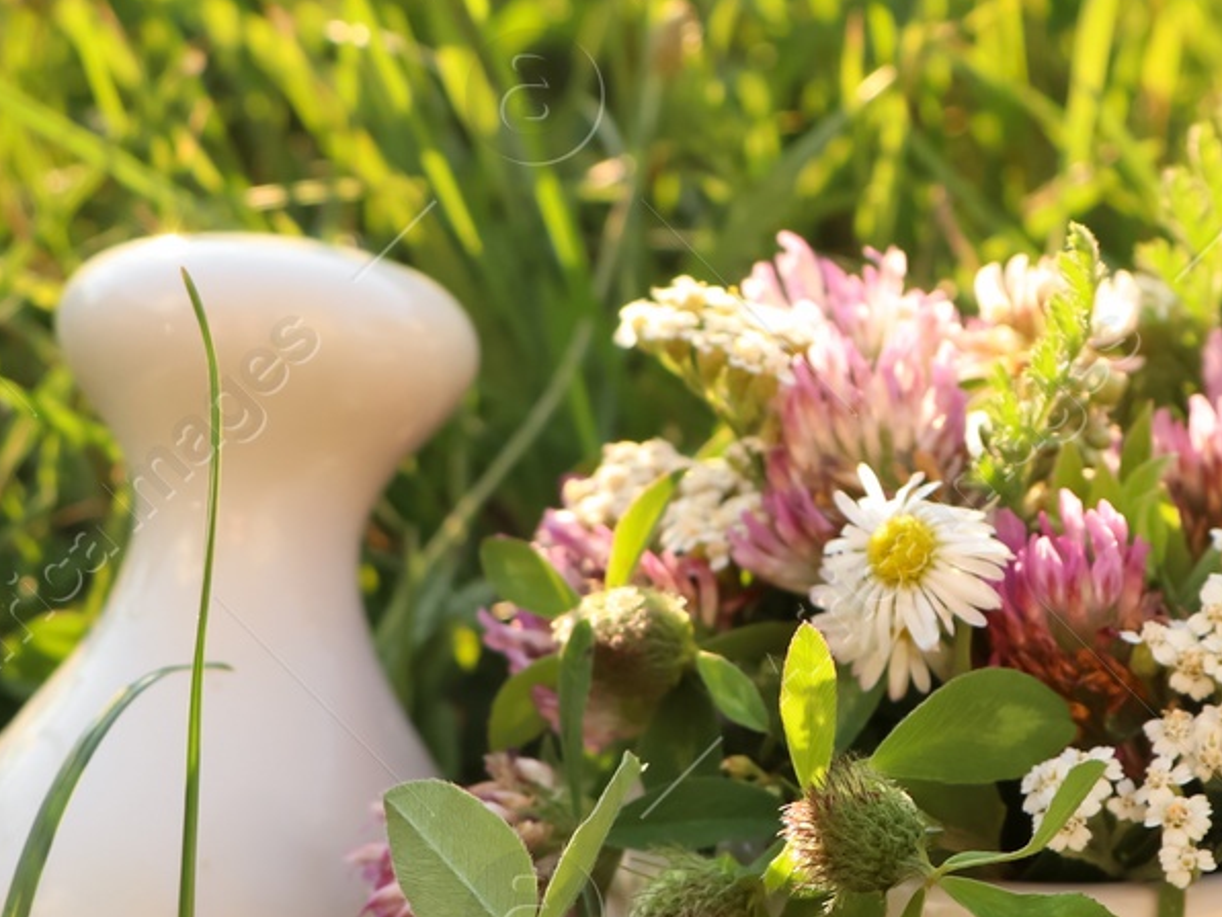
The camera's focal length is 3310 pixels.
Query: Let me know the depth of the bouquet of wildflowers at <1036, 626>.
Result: ~336 millimetres
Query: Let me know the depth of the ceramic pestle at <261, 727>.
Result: ~374 millimetres
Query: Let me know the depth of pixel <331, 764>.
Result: ~375 millimetres
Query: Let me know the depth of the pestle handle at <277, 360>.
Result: ~381 millimetres
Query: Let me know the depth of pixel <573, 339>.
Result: ~476 millimetres
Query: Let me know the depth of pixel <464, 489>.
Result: ~463 millimetres
